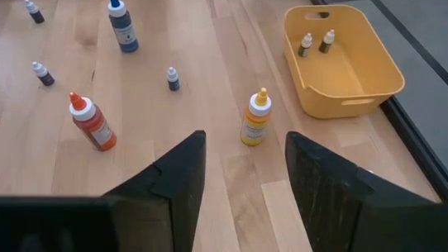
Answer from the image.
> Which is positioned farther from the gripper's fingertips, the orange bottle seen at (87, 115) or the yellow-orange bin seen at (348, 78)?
The yellow-orange bin
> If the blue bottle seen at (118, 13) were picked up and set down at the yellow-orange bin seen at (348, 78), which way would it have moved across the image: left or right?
Right
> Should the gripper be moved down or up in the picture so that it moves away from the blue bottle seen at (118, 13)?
Down
